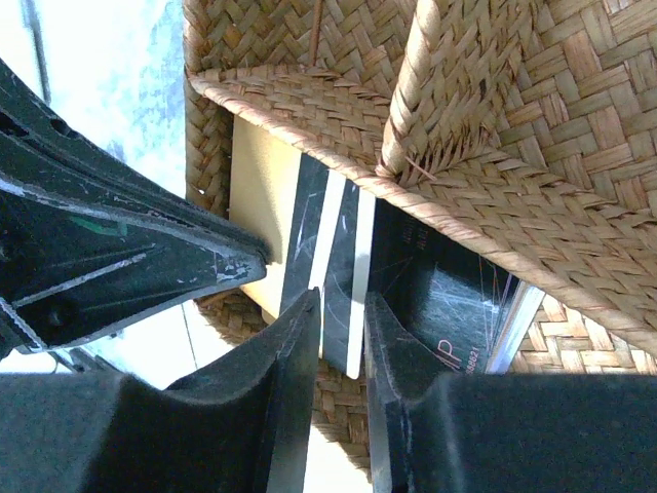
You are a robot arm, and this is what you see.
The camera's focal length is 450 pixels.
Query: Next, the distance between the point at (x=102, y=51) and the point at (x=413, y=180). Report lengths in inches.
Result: ~11.5 in
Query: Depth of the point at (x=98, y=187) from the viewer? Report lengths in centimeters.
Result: ~14.4 cm
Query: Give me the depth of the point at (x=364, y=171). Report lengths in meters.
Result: ~0.107 m
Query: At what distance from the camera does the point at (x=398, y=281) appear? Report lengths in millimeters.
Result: ~169 mm
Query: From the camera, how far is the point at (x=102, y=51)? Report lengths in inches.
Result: ~12.2 in
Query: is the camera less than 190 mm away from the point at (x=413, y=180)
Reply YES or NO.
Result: YES
